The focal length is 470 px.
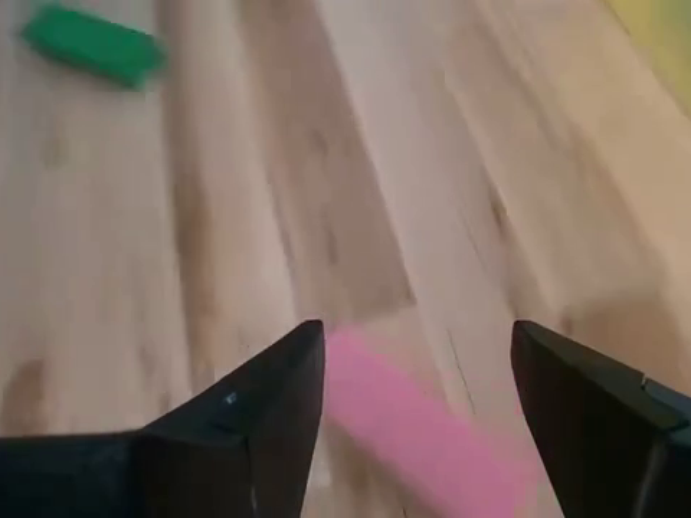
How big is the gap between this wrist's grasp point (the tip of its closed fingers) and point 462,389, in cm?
5.1

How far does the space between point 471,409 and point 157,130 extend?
0.18 m

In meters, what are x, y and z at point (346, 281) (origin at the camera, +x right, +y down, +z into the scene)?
(0.001, 0.008, 0.171)

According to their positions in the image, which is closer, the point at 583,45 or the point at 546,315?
the point at 546,315

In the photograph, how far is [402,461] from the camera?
146 millimetres

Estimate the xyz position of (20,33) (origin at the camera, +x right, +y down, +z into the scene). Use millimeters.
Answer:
(-170, -118, 259)

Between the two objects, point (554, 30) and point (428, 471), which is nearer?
point (428, 471)

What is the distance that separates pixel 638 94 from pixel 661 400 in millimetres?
156

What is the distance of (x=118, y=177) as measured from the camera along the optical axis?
0.21 m

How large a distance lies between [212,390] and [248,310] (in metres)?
0.10

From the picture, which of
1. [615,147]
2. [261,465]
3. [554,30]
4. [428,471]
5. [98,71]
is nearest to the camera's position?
[261,465]

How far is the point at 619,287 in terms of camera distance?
0.15m

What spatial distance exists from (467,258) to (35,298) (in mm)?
170

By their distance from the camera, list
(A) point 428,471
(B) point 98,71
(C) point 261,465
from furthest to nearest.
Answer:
(B) point 98,71, (A) point 428,471, (C) point 261,465

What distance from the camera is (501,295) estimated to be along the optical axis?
0.16 meters

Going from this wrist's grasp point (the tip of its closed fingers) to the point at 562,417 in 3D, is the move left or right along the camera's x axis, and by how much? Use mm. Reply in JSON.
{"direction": "right", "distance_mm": 19}

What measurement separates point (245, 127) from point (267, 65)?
34 mm

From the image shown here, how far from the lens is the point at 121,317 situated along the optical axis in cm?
18.4

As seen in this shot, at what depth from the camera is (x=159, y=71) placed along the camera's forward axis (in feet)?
0.75

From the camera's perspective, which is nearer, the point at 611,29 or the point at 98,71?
the point at 611,29

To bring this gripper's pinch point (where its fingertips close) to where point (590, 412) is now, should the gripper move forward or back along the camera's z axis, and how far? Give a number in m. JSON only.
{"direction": "back", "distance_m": 0.036}

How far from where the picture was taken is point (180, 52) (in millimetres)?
232

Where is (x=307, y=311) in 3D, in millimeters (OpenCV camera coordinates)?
(-13, 19, 170)

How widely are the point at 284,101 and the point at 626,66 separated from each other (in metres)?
0.14

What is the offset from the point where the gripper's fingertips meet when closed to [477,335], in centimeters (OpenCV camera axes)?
(2.5, 0.7, 4.7)

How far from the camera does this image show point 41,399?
0.586 feet

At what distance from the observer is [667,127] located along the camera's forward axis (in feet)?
0.55
